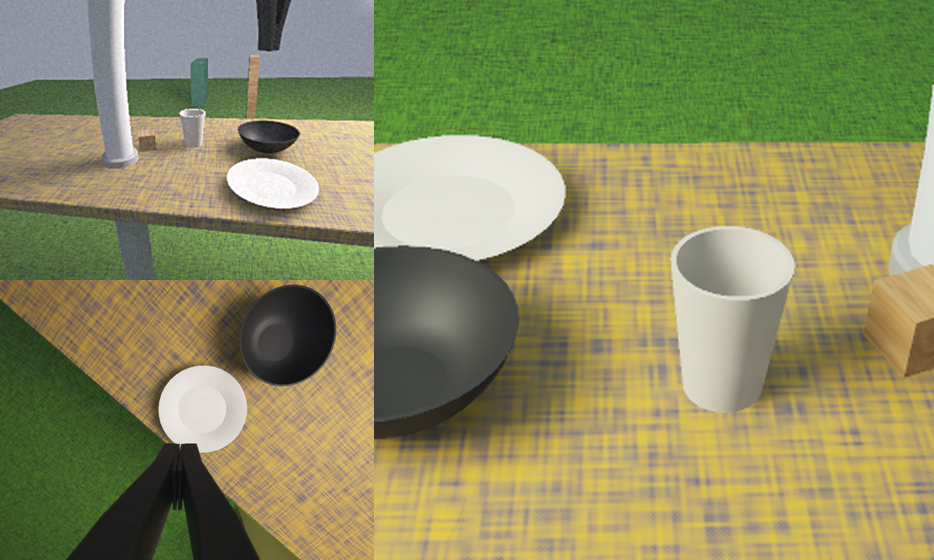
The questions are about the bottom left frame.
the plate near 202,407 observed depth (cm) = 38.5
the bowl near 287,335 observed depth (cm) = 35.3
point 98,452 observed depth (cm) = 110.7
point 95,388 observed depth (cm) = 102.7
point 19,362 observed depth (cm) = 100.4
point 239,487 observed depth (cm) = 42.7
